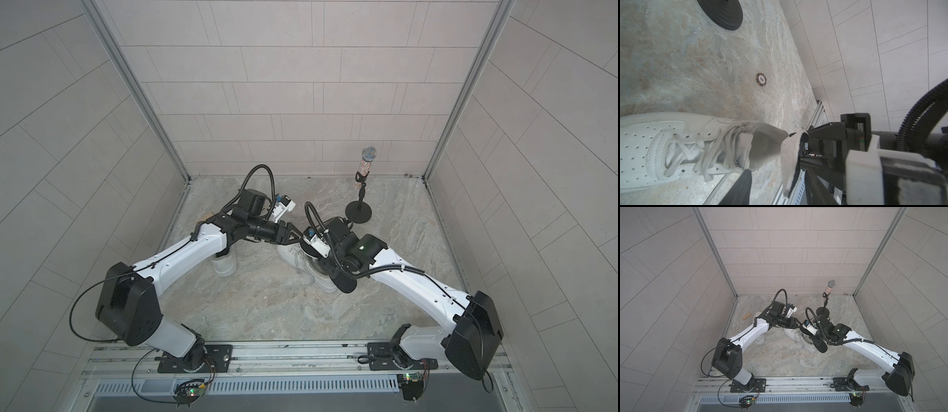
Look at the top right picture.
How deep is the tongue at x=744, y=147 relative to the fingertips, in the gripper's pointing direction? 5.0 cm
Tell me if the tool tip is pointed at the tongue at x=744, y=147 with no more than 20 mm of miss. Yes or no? no
